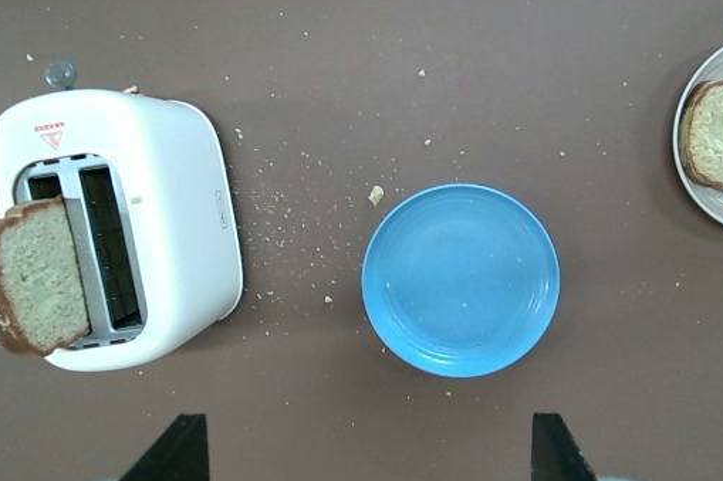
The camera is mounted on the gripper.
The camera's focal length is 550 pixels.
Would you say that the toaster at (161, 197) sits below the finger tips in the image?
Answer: no
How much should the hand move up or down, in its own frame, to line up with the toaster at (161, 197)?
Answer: 5 centimeters up
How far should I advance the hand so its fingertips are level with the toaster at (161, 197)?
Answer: 27 centimeters
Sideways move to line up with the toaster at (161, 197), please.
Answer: 18 centimeters to the left
